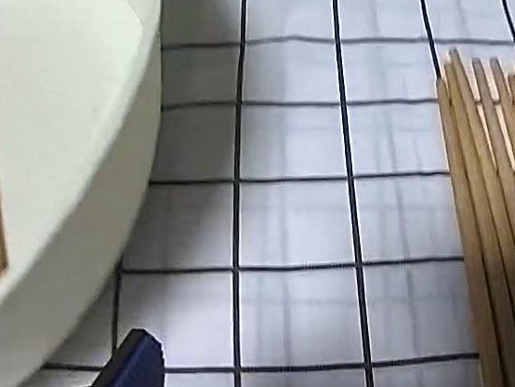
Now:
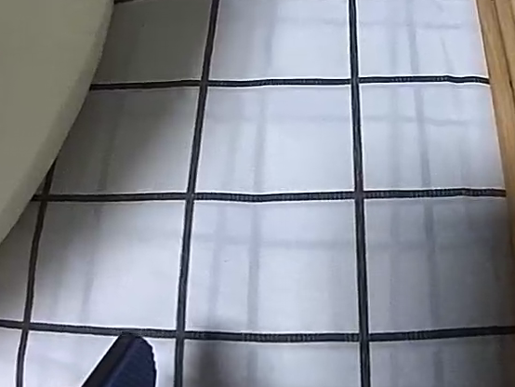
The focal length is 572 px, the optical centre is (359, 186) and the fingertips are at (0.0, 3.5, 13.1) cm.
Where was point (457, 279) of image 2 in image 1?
[432, 322]
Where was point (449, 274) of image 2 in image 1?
[426, 319]
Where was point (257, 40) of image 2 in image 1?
[274, 145]
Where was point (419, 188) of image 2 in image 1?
[401, 258]
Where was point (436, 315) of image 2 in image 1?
[417, 348]
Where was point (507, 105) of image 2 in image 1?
[463, 191]
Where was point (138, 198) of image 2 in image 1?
[194, 271]
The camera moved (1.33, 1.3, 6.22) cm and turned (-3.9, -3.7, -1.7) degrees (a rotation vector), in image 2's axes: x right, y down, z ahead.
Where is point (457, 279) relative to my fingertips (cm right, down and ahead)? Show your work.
Match in image 1: (432, 322)
Lens distortion: small
Without the rotation = (432, 322) rotated by (3.9, 3.7, 1.7) degrees = (465, 285)
Shift in x = 465 - 457 = 8 px, too small to triangulate
Depth by eye: about 15.0 cm
Right of the camera = (x - centre x) * depth / focal length = (457 - 359) * 15.0 / 572 = 2.6 cm
Down from the camera = (y - centre y) * depth / focal length = (279 - 186) * 15.0 / 572 = 2.4 cm
From the fingertips = (right, down, depth) - fingertips = (2.6, 2.4, 15.0) - (0.0, 3.5, 13.1) = (2.6, -1.1, 1.9) cm
If I closed now, would that point be between the fingertips? no
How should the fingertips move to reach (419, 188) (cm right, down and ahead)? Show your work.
Match in image 1: (401, 258)
Lens distortion: small
Without the rotation = (401, 258) rotated by (3.9, 3.7, 1.7) degrees = (436, 221)
Shift in y = 221 - 188 = 33 px
Pixels from centre = 221 - 186 = 35 px
Depth = (focal length * move down - pixels from centre * move ahead) / shift = (572 * 1.3 - 35 * 6.22) / 33 = (743.6 - 217.7) / 33 = 525.9 / 33 = 15.9 cm
Right of the camera = (x - centre x) * depth / focal length = (419 - 359) * 15.9 / 572 = 1.7 cm
Down from the camera = (y - centre y) * depth / focal length = (188 - 186) * 15.9 / 572 = 0.1 cm
From the fingertips = (right, down, depth) - fingertips = (1.7, 0.1, 15.9) - (0.0, 3.5, 13.1) = (1.7, -3.4, 2.8) cm
If I closed now, would that point be between the fingertips? no
